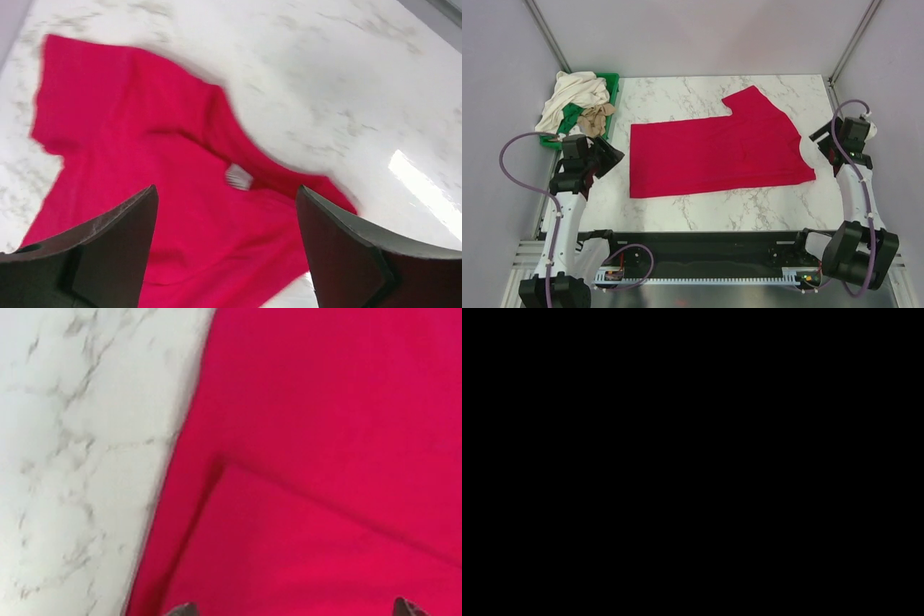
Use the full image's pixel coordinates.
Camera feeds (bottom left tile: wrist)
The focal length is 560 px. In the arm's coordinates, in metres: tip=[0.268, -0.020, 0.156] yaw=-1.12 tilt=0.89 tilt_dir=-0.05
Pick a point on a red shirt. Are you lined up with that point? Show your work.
Red shirt: pixel (434, 499)
Spot straight below the gripper: (136, 545)
Gap right in the picture ≈ 0.205 m
Gap up in the picture ≈ 0.017 m
Picture right, in the arm's axes = (cos(yaw), sin(yaw)) = (cos(-1.12), sin(-1.12)) = (0.436, -0.900)
Picture up, in the arm's axes = (-sin(yaw), cos(yaw)) = (0.900, 0.436)
Move = gap right × picture right + gap up × picture up = 0.205 × (0.436, -0.900) + 0.017 × (0.900, 0.436) = (0.105, -0.177) m
New position = tip + move = (0.268, -0.020) + (0.105, -0.177) = (0.373, -0.197) m
Length of the move = √(0.105² + (-0.177)²) = 0.206 m
Lined up (within 0.02 m)? 0.206 ≥ 0.02, so no
